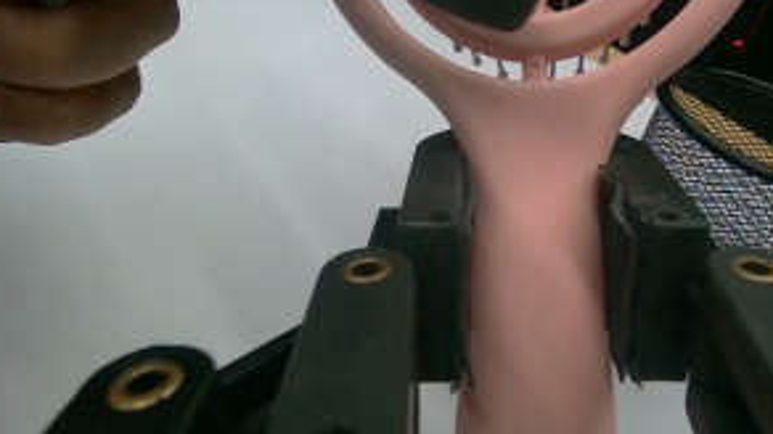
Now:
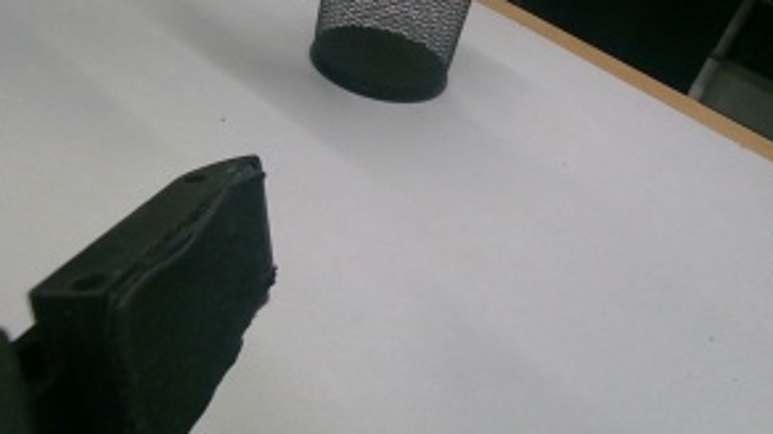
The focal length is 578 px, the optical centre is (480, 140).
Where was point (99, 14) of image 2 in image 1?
[350, 217]
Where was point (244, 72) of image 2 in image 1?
hidden
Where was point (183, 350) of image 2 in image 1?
on the gripper
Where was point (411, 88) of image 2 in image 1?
hidden
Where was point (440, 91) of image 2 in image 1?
hidden
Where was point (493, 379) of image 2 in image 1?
out of view
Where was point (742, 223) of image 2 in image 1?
out of view
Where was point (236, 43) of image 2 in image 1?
hidden
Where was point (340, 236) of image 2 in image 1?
out of view
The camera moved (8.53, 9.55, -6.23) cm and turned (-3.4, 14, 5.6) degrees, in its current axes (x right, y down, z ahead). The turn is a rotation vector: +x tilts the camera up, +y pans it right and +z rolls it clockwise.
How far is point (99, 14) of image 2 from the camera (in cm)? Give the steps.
Match in image 1: (350, 217)
Lens distortion: small
With the camera's turn undone = (350, 217) rotated by (3.4, -14, -5.6) degrees = (199, 208)
Shift in y = 208 − 14 = 194 px
Pixels from centre = 208 − 140 = 68 px
Depth = (focal length × move down − pixels from centre × move ahead) ÷ shift = (578 × 9.55 − 68 × (-6.23)) ÷ 194 = (5519.9 − (-423.64)) ÷ 194 = 5943.54 ÷ 194 = 30.6 cm
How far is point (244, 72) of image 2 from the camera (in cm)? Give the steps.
Match in image 1: hidden, so can't triangulate
Estimated depth ≈ 29.9 cm
